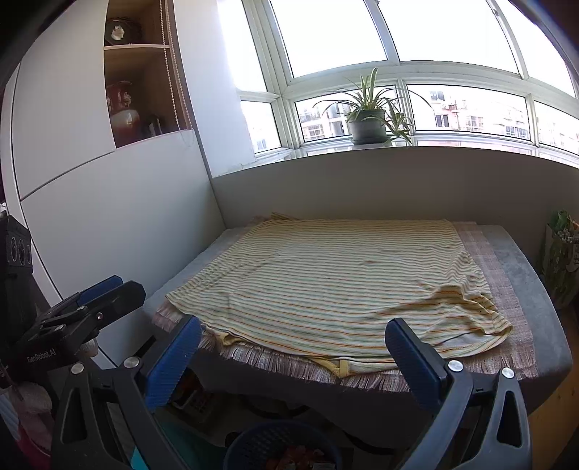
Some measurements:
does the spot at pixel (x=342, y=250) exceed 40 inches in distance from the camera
no
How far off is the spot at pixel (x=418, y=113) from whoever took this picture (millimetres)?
957 millimetres
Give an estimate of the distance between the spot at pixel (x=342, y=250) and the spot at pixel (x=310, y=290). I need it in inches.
6 inches
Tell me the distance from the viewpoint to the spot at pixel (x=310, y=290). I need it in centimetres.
36 centimetres
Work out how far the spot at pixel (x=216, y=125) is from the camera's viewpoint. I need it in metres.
0.76 metres
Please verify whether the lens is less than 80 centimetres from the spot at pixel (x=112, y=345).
yes
